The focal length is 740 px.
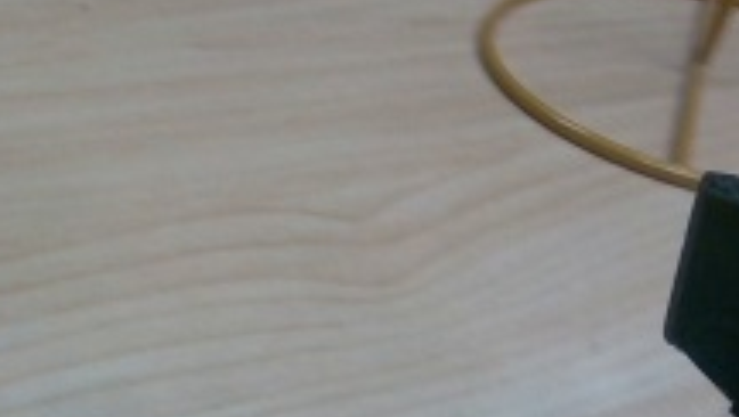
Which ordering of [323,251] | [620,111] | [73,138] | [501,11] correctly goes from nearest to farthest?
[323,251] < [73,138] < [620,111] < [501,11]

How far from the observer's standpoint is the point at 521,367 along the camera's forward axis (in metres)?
0.177

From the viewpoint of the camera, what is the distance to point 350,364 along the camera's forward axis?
170 millimetres

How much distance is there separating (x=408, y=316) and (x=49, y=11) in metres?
0.203

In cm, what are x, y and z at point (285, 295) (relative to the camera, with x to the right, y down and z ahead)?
(-2.1, 2.1, 18.4)

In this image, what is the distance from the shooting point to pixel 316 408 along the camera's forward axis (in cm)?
16.0

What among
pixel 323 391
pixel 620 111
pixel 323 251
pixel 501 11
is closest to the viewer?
pixel 323 391

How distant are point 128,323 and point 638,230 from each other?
141 millimetres

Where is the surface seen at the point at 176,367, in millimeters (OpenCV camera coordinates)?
(-43, 35, 162)

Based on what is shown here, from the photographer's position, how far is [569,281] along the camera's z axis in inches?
7.94

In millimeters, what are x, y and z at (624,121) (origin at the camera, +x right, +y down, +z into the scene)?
(83, -30, 266)

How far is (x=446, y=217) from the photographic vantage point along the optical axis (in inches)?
8.48

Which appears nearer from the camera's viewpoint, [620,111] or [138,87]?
[138,87]

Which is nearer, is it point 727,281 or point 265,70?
point 727,281

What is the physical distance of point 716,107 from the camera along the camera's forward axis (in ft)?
0.923

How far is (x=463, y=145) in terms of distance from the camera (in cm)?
24.4

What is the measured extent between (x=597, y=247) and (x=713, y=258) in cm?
12.1

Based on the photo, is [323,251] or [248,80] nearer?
[323,251]

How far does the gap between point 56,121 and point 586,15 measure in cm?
22.5

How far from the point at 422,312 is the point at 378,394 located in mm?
27

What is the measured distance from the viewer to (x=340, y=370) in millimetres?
169

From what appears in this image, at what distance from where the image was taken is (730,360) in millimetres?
93

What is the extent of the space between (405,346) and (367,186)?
2.33 inches
